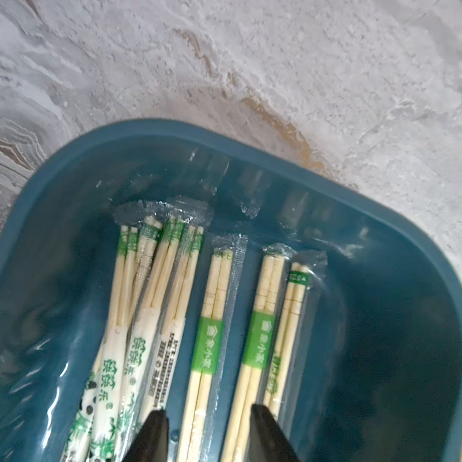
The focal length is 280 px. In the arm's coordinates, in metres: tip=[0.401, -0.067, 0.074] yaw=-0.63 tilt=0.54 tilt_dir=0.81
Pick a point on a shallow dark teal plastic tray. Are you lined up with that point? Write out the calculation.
Shallow dark teal plastic tray: at (385, 396)
Where the gripper would land: (200, 368)
Error right in the image ≈ 0.077 m
Error up in the image ≈ -0.004 m
Image right, in the arm's axes = (cos(yaw), sin(yaw)) = (cos(-0.63), sin(-0.63)) = (0.808, -0.589)
Image up, in the arm's axes = (-sin(yaw), cos(yaw)) = (0.589, 0.808)
Move = error right × image right + error up × image up = 0.077 × (0.808, -0.589) + (-0.004) × (0.589, 0.808) = (0.060, -0.049) m
New position = tip + move = (0.401, -0.067) + (0.060, -0.049) = (0.461, -0.116) m
Distance to move = √(0.060² + (-0.049)²) = 0.077 m
Lined up (within 0.02 m)? 0.077 ≥ 0.02, so no
